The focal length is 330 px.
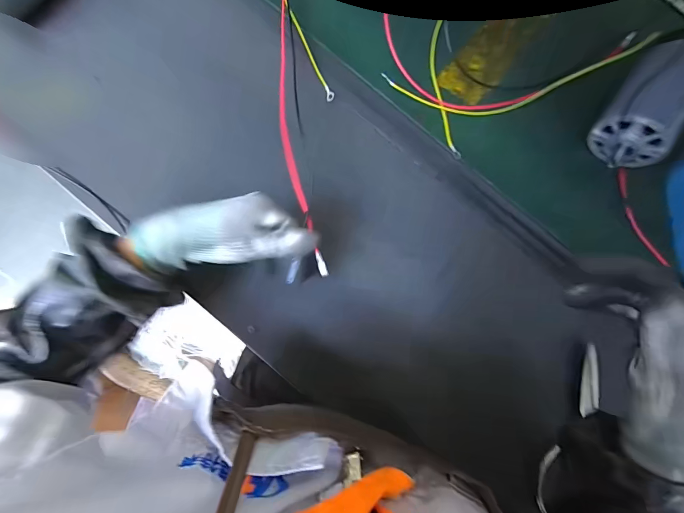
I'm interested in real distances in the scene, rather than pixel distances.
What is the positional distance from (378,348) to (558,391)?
8.78 inches

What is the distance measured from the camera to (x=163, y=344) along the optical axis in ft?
2.347

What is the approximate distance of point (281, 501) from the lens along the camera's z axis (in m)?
0.178

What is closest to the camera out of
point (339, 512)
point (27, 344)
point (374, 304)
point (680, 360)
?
point (339, 512)

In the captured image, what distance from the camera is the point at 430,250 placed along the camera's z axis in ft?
1.275

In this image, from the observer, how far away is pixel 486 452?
0.353m

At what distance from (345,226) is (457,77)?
10.21 inches

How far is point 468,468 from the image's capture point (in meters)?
0.341

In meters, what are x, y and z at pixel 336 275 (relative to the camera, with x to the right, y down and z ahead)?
(-0.006, 0.022, 0.385)

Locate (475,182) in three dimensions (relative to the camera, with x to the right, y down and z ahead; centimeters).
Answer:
(16.5, -9.1, 40.2)

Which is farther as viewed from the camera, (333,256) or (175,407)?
(333,256)

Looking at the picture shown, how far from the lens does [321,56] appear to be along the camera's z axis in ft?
1.355

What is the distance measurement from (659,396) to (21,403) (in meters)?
0.408

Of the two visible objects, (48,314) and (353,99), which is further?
(353,99)

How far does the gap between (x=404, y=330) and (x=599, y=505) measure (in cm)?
21.4

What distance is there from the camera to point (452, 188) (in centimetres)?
39.7

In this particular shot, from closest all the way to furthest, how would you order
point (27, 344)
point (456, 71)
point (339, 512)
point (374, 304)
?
point (339, 512) < point (27, 344) < point (374, 304) < point (456, 71)

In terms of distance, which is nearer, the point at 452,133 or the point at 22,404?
the point at 22,404

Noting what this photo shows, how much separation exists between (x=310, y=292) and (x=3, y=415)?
25.4 centimetres

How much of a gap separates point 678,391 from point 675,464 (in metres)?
0.056

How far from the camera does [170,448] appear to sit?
0.686 feet

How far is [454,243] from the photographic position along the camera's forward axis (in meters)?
0.390

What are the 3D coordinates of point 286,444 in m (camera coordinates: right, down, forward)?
(-0.036, 0.120, 0.208)
